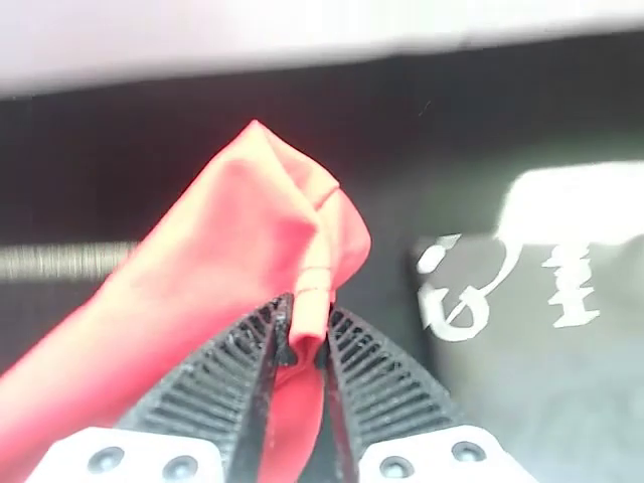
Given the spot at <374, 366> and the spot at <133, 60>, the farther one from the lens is the spot at <133, 60>.
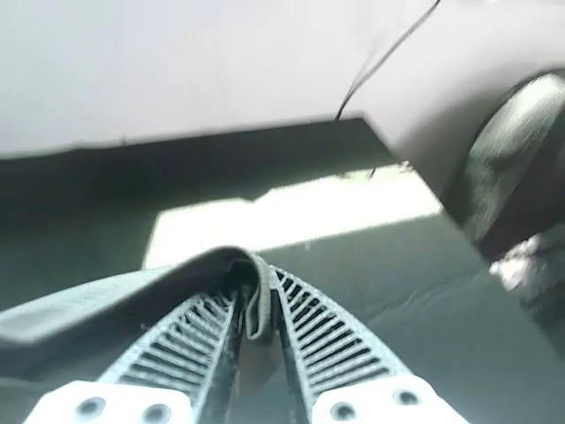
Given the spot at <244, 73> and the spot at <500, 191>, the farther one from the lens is the spot at <500, 191>.
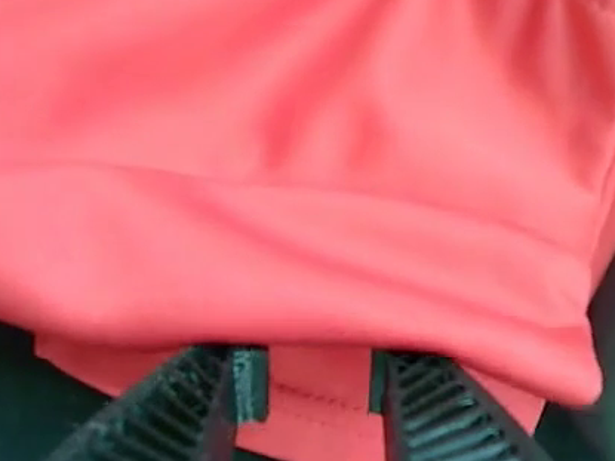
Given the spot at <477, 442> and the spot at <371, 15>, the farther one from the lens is the spot at <371, 15>.
